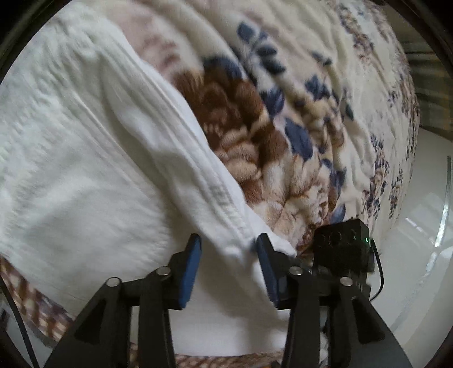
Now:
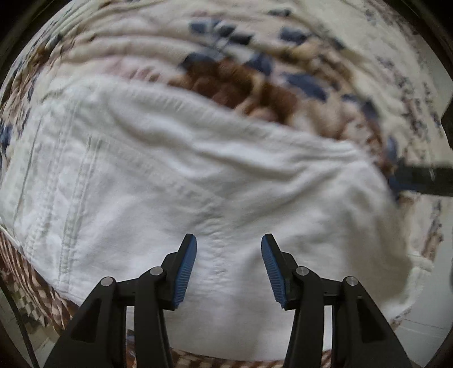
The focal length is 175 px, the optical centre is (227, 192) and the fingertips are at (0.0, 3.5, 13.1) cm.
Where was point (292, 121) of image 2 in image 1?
[270, 167]
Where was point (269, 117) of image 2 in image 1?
[252, 155]
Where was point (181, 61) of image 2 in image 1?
[206, 56]
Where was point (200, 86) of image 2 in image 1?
[208, 94]
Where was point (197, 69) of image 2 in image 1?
[215, 75]
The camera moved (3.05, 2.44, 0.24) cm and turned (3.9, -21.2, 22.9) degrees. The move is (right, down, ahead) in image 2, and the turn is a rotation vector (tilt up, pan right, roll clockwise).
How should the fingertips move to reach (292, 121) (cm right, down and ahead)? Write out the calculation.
Same point in image 1: (270, 167)
Lens distortion: too large to triangulate
Depth ≈ 14.4 cm
Right of the camera ≈ 6.0 cm
Down from the camera ≈ -6.5 cm
Offset = (right, down, depth) − fingertips = (6.0, -6.5, 14.4) − (0.0, 3.5, 13.1) = (6.0, -10.0, 1.3) cm
Between the fingers? no
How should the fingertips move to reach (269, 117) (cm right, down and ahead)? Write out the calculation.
Same point in image 1: (252, 155)
Lens distortion: small
Corrected for the turn = (252, 155) rotated by (-3.9, 21.2, -22.9) degrees = (306, 142)
Parallax in x = 306 − 269 = 37 px
Pixels from centre = 306 − 227 = 79 px
Depth = (focal length × move right − pixels from centre × move ahead) / parallax = (175 × 3.05 − 79 × 0.24) / 37 = (533.75 − 18.96) / 37 = 514.79 / 37 = 13.9 cm
Right of the camera ≈ 3.6 cm
Down from the camera ≈ -6.5 cm
Offset = (right, down, depth) − fingertips = (3.6, -6.5, 13.9) − (0.0, 3.5, 13.1) = (3.6, -10.0, 0.8) cm
Between the fingers? no
